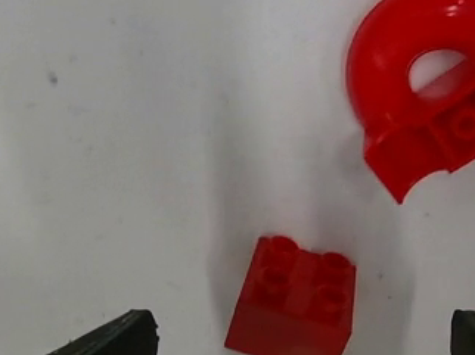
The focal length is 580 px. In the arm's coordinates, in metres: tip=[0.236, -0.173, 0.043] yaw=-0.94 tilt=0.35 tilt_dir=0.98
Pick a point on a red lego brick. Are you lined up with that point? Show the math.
Red lego brick: pixel (292, 318)
Going straight down, the gripper lands at: (300, 317)
Offset right in the picture ≈ -0.001 m
Offset up in the picture ≈ 0.000 m
Picture right, in the arm's axes = (cos(yaw), sin(yaw)) = (cos(-0.94), sin(-0.94)) = (0.590, -0.808)
Picture up, in the arm's axes = (-sin(yaw), cos(yaw)) = (0.808, 0.590)
Move = offset right * picture right + offset up * picture up = -0.001 * (0.590, -0.808) + 0.000 * (0.808, 0.590) = (-0.001, 0.001) m
Goal = tip + move = (0.236, -0.173) + (-0.001, 0.001) = (0.235, -0.172) m
Distance to move = sqrt((-0.001)^2 + 0.001^2) = 0.001 m
Lined up (within 0.02 m)? 0.001 < 0.02, so yes
